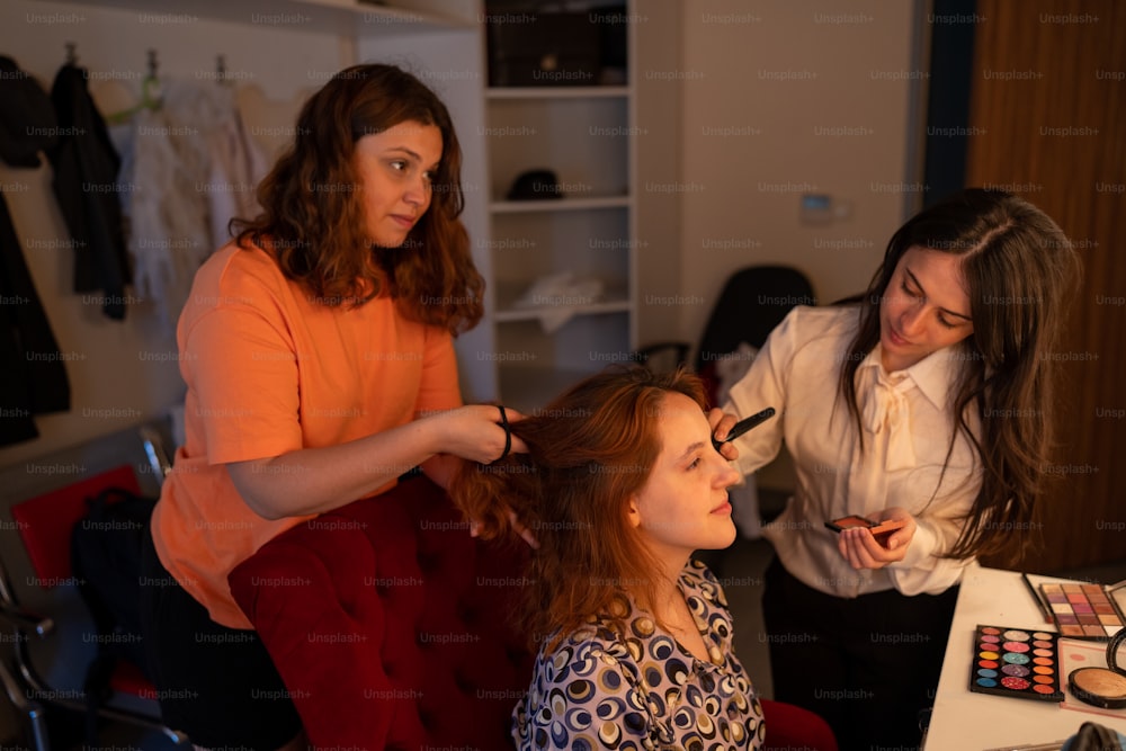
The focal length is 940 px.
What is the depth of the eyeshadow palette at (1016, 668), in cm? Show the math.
Edges: (971, 666), (1058, 666)
Physical size ~ 12.3 cm
Size in pixels = 1058 - 971 = 87 px
Distance from the camera = focal length * physical size / size in pixels = 940 * 12.3 / 87 = 132.9 cm
